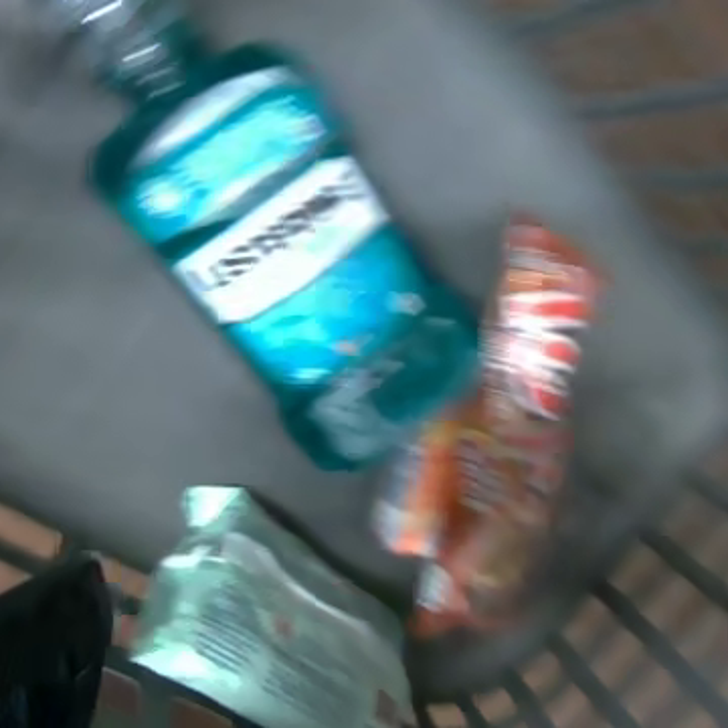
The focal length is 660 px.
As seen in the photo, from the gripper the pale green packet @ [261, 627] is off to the left.
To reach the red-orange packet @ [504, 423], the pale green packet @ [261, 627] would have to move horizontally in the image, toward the right.
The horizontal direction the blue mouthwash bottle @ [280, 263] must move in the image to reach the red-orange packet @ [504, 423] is right.
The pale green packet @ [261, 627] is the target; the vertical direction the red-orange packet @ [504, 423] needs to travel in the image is down.
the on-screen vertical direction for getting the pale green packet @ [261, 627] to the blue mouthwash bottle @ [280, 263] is up
